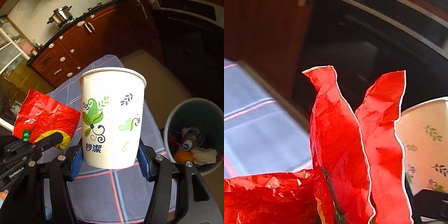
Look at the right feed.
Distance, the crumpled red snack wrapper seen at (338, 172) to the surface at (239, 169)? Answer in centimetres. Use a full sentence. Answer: The 3D distance between the crumpled red snack wrapper seen at (338, 172) and the surface at (239, 169) comes to 25.1 cm.
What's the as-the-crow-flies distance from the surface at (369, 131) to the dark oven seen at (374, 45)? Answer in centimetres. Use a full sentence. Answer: The 3D distance between the surface at (369, 131) and the dark oven seen at (374, 45) comes to 62.8 cm.
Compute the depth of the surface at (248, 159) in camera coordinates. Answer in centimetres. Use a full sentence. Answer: Seen from the camera, the surface at (248, 159) lies at a depth of 29.5 cm.
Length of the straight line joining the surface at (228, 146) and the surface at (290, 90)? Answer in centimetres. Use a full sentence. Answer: The 3D distance between the surface at (228, 146) and the surface at (290, 90) comes to 74.3 cm.
